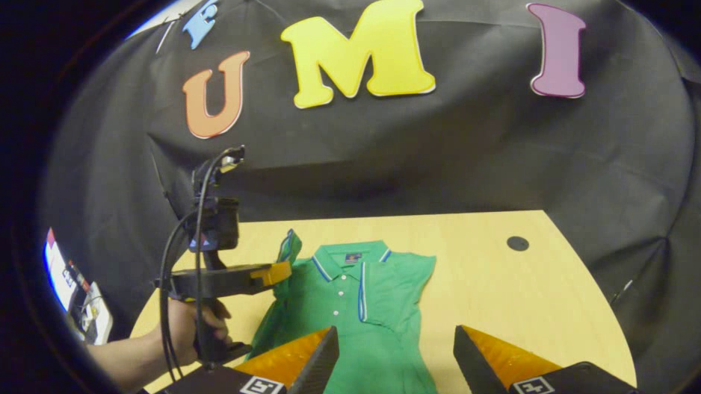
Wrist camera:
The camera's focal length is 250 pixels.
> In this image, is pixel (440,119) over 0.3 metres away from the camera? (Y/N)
Y
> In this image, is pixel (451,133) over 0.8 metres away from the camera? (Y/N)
N
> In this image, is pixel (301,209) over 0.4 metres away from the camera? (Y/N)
Y
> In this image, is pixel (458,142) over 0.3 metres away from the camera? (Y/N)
Y
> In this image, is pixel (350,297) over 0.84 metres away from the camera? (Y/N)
N
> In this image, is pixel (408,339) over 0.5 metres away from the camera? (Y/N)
N
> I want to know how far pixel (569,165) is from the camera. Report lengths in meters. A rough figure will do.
0.41
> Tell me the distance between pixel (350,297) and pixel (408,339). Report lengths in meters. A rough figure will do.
0.14
